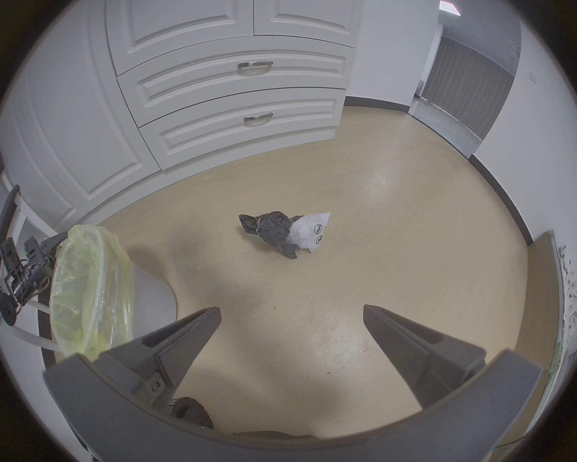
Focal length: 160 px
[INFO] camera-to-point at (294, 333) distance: 306 mm
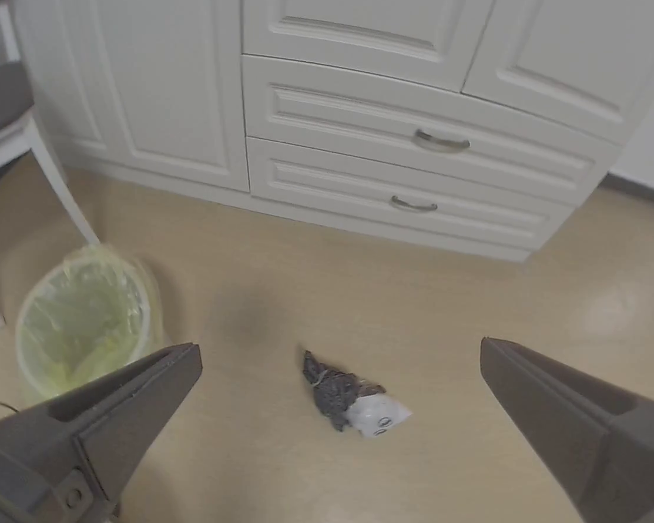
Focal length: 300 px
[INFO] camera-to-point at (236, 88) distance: 508 mm
